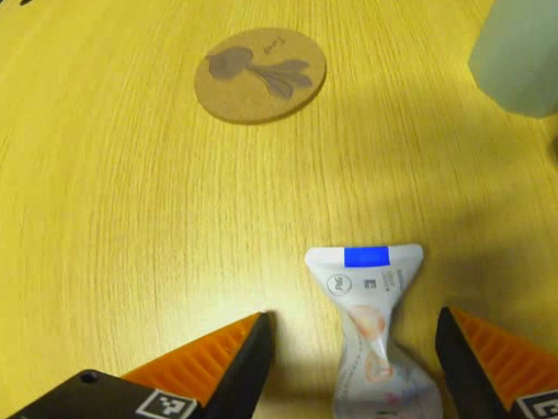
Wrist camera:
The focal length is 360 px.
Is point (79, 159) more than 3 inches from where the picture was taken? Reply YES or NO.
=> YES.
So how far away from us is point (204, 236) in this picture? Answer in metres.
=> Approximately 0.169 metres.
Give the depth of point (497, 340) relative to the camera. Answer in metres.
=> Point (497, 340) sits about 0.101 metres away.
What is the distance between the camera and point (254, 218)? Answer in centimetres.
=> The depth is 16.9 centimetres.
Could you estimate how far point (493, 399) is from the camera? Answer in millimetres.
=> Approximately 70 millimetres.
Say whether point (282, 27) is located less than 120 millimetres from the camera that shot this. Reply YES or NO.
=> NO.
